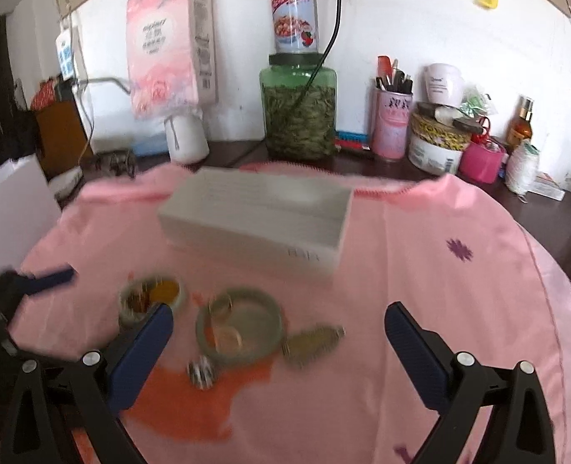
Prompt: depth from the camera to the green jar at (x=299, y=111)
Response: 347 mm.

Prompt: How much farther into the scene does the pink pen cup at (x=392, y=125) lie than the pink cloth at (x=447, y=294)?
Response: 157 mm.

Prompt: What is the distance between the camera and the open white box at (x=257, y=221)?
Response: 275 mm.

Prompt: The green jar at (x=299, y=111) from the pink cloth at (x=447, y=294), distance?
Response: 307 mm.

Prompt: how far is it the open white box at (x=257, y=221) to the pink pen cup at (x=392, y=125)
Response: 267 mm.

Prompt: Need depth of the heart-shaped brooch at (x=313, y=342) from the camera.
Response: 177 mm.

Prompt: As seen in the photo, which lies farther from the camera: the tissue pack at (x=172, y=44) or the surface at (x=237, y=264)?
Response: The tissue pack at (x=172, y=44).

